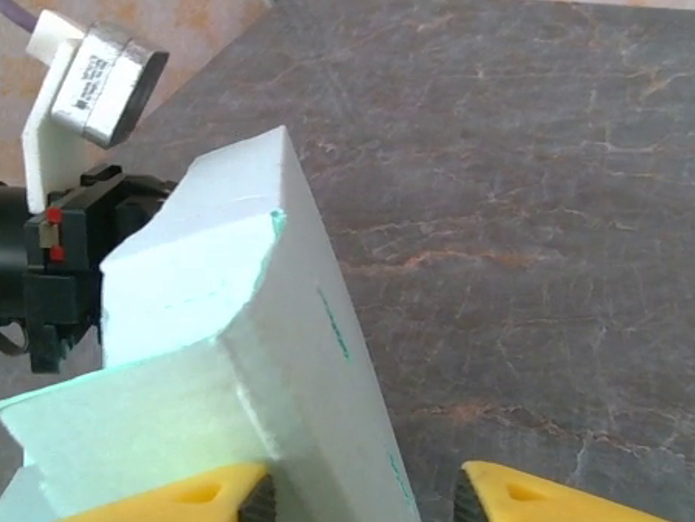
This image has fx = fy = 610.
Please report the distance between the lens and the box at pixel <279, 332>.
approx. 9.8 cm
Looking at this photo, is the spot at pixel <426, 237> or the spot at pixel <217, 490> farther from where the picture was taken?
the spot at pixel <426, 237>
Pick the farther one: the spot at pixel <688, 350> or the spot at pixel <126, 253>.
the spot at pixel <688, 350>
